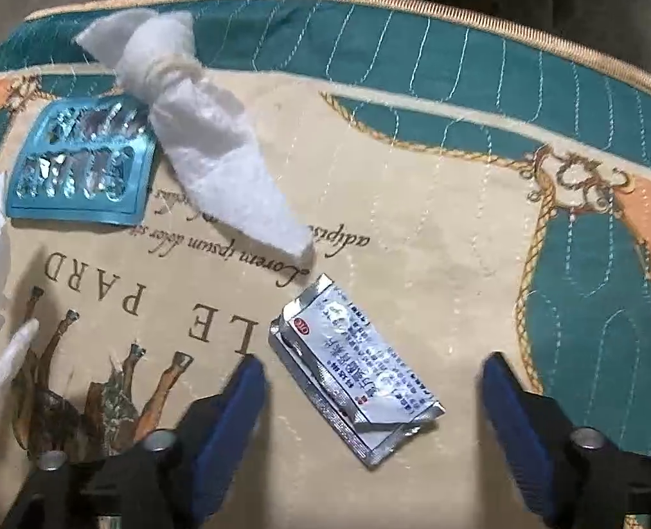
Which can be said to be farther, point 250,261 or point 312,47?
point 312,47

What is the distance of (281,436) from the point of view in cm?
12.4

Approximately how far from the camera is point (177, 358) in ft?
0.444

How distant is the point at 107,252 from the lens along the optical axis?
14.9 cm

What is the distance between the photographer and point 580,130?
0.458 ft

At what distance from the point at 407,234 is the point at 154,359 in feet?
0.343

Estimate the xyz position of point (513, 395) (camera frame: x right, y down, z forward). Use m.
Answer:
(0.047, 0.034, 0.089)

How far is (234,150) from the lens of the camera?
144mm

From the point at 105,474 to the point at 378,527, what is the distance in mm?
90

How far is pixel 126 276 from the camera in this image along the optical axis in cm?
14.6

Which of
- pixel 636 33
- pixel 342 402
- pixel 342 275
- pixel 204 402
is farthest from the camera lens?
pixel 636 33

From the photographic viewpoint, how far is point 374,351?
0.385 ft

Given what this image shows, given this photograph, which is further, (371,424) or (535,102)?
(535,102)

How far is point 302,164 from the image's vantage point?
5.86 inches

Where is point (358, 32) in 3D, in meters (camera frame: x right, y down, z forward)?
(0.013, -0.109, 0.162)

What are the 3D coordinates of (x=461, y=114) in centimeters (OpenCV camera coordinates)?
(5.5, -6.2, 14.7)

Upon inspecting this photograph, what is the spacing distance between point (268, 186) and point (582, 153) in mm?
130

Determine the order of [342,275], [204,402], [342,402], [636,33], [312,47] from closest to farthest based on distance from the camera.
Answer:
[204,402]
[342,402]
[342,275]
[312,47]
[636,33]

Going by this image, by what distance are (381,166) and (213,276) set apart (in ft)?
0.245

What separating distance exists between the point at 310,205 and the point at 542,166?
94mm

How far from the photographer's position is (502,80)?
149 millimetres
